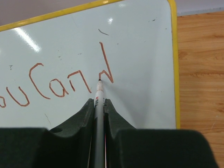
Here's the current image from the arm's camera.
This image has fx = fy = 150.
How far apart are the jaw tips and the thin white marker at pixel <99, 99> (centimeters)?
0.8 cm away.
